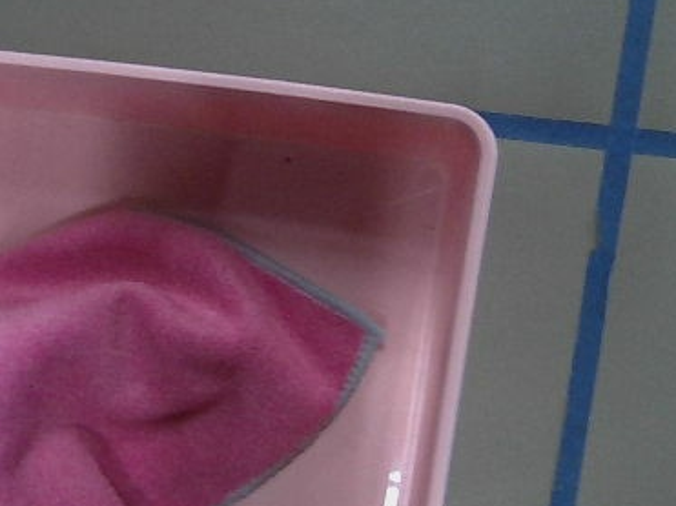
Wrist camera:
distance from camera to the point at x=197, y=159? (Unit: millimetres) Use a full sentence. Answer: The distance between the lens and the point at x=197, y=159 is 360 mm.
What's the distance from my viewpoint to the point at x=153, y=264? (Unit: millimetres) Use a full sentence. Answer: The distance from the camera to the point at x=153, y=264 is 350 mm.
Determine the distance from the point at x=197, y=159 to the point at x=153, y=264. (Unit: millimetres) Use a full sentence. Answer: The point at x=197, y=159 and the point at x=153, y=264 sit about 50 mm from each other.
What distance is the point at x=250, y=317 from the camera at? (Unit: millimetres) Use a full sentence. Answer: Along the camera's viewing axis, the point at x=250, y=317 is 342 mm out.
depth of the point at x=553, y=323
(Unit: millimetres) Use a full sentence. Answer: The point at x=553, y=323 is at a depth of 352 mm.
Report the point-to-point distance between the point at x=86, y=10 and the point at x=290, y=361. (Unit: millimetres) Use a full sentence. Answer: The real-world distance between the point at x=86, y=10 and the point at x=290, y=361 is approximately 178 mm.
